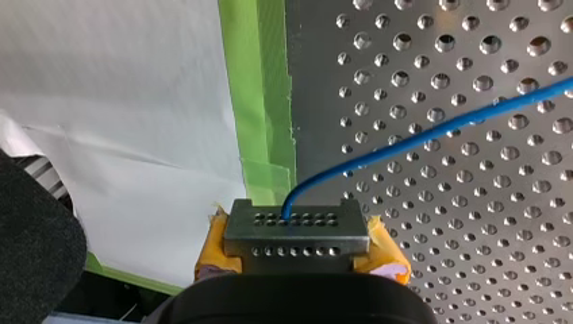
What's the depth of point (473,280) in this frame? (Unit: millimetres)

296 millimetres

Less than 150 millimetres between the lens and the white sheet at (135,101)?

no

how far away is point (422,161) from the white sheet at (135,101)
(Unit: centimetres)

21.8 centimetres

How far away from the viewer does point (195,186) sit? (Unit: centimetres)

35.1 centimetres

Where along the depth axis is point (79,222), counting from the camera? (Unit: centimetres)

48.7 centimetres

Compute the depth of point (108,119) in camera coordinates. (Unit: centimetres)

34.8 centimetres

